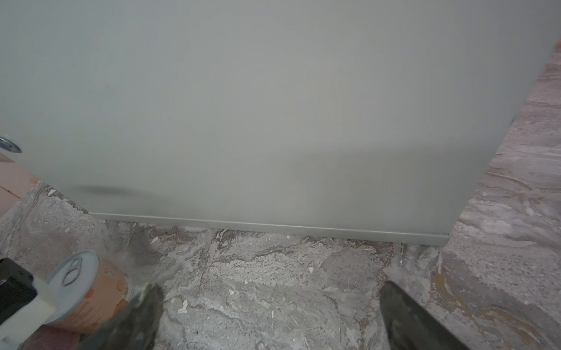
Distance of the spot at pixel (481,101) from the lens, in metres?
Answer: That's 0.123 metres.
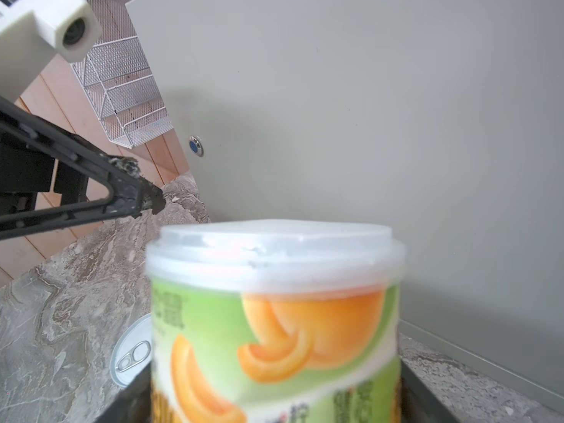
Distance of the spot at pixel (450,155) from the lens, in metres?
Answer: That's 0.165 metres.
